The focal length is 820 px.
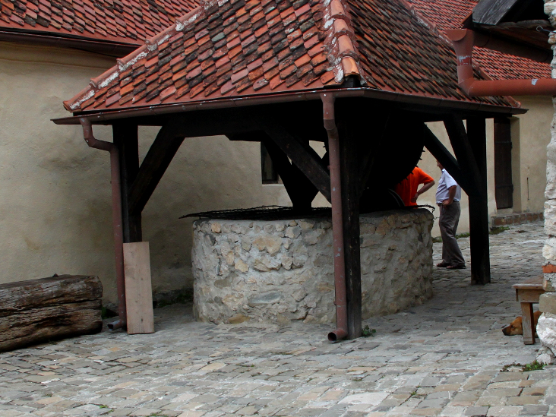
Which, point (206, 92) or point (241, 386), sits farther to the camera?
point (206, 92)

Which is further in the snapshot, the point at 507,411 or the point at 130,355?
the point at 130,355

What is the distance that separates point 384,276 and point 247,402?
2.84 meters

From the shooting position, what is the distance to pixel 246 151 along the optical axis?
10891 mm

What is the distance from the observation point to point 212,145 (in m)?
10.4

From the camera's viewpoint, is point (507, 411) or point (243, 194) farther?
point (243, 194)

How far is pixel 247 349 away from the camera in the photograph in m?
6.81

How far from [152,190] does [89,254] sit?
1360 millimetres

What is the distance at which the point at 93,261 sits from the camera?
892 cm

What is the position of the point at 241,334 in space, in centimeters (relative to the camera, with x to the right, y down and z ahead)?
(-33, 113, 740)

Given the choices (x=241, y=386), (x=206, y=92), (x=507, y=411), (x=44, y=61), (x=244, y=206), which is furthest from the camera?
(x=244, y=206)

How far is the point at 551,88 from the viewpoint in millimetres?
4975

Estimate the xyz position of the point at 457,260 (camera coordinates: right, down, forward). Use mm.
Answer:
(2432, 699, 11022)

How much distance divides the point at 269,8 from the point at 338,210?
83.7 inches

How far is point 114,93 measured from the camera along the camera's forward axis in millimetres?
7549

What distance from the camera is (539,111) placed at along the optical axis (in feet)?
57.9

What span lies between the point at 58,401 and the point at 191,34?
372 cm

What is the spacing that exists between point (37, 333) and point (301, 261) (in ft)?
8.18

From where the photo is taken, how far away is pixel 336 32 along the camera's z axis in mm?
6695

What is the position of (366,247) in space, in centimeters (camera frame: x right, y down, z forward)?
(82, 37, 761)

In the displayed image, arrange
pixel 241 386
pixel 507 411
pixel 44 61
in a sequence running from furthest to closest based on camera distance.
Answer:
pixel 44 61
pixel 241 386
pixel 507 411

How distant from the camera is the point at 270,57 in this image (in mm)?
6959

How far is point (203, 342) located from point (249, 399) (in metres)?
1.88
